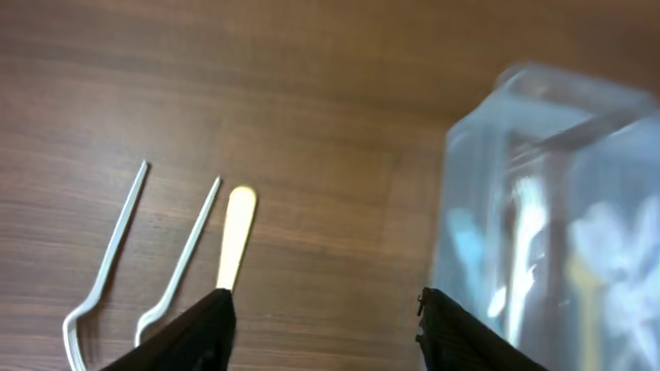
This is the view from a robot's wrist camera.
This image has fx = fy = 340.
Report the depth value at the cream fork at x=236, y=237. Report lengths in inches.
The cream fork at x=236, y=237 sits about 11.3 in away.
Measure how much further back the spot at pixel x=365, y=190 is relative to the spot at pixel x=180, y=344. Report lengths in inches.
The spot at pixel x=365, y=190 is 9.9 in farther back.
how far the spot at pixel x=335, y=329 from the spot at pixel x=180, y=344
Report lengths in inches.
roughly 9.6 in
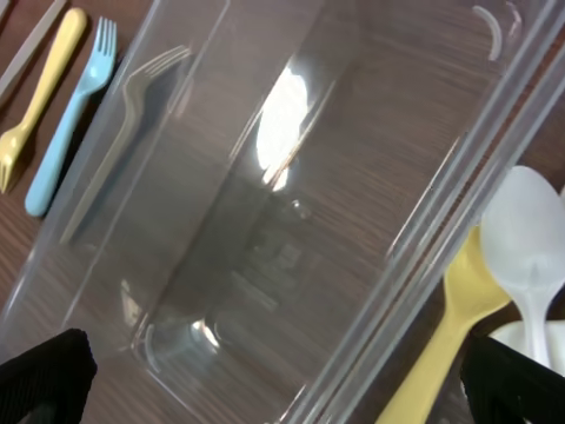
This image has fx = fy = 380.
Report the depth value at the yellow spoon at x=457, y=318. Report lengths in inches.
The yellow spoon at x=457, y=318 sits about 7.2 in away.
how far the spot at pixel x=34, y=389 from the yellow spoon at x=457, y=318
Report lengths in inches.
roughly 6.8 in
